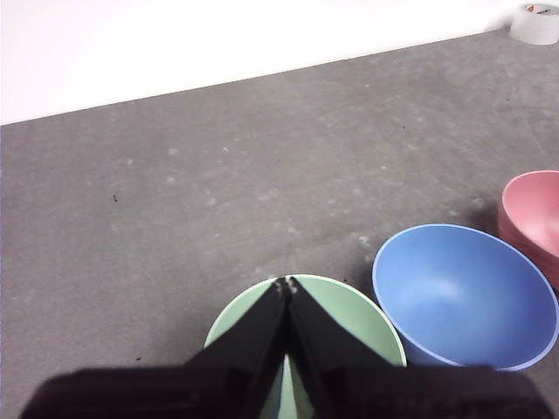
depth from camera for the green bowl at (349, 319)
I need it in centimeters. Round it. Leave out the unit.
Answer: 35
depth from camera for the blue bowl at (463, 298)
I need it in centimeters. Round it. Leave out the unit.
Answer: 40
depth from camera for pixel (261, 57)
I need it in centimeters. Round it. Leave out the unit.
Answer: 81
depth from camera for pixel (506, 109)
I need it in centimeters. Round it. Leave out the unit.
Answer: 71
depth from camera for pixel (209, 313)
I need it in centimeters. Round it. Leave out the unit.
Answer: 41
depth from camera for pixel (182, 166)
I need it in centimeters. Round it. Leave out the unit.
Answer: 60
